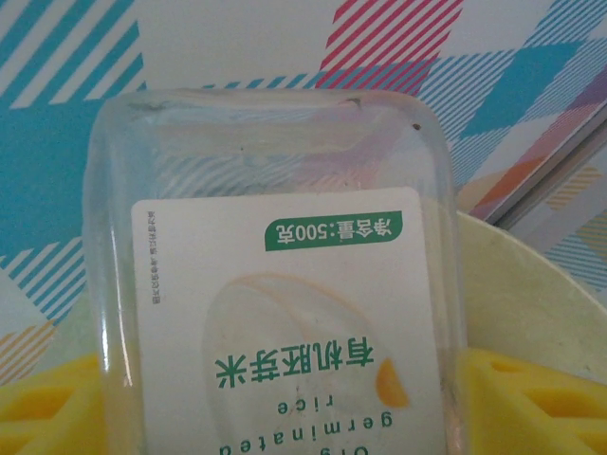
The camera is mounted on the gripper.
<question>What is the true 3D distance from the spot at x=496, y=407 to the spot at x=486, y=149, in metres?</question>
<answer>0.368 m</answer>
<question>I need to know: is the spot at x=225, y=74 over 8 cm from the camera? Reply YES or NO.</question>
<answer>YES</answer>
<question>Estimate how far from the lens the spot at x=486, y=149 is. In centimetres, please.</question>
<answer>38.7 cm</answer>
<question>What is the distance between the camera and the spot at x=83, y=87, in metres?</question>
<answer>0.144 m</answer>
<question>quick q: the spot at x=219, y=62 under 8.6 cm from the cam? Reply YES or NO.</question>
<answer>NO</answer>
